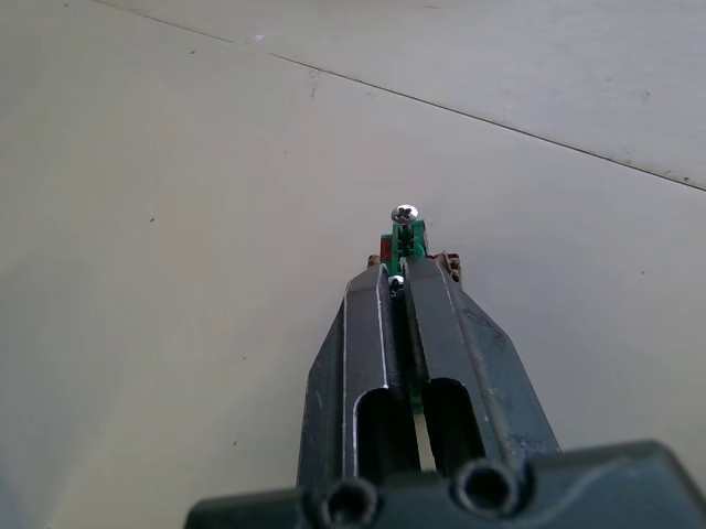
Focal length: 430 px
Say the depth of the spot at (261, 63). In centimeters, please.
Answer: 19 centimeters from the camera.
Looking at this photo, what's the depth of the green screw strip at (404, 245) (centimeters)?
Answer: It's 10 centimeters away.
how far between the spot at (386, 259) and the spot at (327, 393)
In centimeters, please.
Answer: It comes to 5 centimeters.
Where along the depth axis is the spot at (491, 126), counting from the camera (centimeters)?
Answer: 15 centimeters from the camera.
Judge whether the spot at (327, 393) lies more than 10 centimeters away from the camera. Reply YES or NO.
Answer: NO
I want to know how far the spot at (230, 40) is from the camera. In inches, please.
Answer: 8 inches from the camera.
